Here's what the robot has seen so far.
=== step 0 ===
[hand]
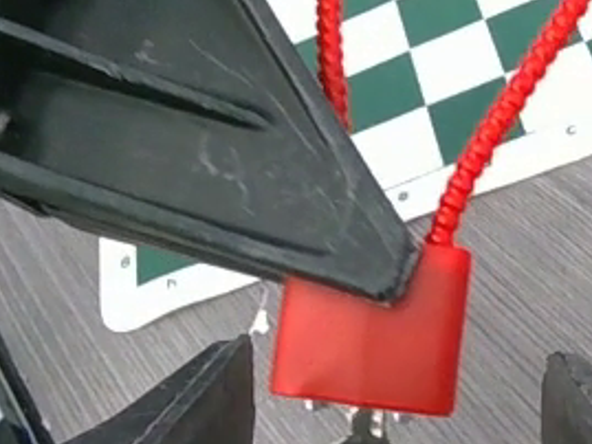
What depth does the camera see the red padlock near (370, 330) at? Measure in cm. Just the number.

16.5

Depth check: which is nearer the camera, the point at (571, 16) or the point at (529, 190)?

point at (571, 16)

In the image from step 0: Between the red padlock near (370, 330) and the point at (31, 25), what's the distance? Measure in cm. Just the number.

7.8

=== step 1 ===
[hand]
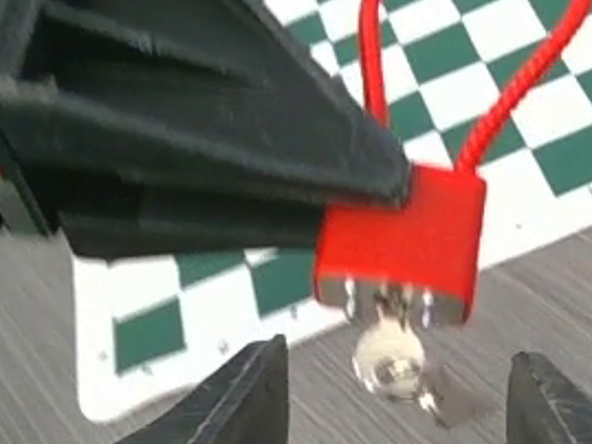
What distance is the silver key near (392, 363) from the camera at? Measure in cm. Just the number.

19.3

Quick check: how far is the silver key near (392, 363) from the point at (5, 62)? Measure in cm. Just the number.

9.5

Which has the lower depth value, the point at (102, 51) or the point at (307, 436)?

point at (102, 51)

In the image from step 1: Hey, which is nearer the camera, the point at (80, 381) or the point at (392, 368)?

point at (392, 368)

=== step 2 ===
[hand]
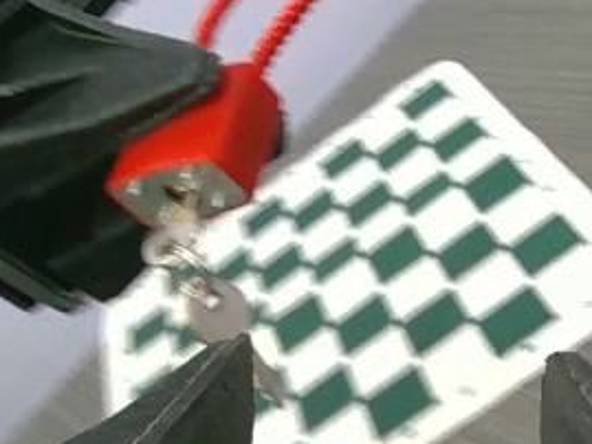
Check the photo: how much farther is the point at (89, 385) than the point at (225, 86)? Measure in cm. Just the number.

48.3

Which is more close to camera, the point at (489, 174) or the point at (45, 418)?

point at (489, 174)

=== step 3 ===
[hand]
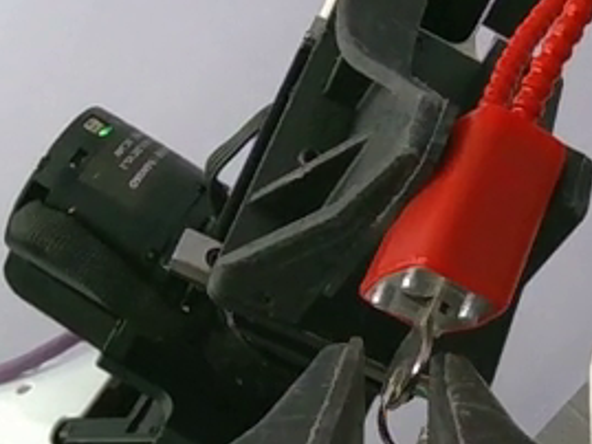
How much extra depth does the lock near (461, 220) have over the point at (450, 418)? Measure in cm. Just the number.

3.4

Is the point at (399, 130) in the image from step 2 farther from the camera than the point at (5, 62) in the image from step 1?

Yep

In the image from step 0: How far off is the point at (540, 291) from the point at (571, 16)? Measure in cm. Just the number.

18.9

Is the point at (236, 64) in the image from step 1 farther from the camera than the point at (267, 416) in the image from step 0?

Nope

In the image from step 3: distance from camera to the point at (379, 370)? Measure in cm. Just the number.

22.4

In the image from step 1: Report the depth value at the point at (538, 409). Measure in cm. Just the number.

11.2

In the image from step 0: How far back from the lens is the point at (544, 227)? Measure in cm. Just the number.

36.5

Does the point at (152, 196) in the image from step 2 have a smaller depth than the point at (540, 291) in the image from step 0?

Yep

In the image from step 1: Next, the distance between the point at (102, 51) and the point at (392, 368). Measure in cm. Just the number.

8.8

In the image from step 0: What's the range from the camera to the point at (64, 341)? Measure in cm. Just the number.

44.3

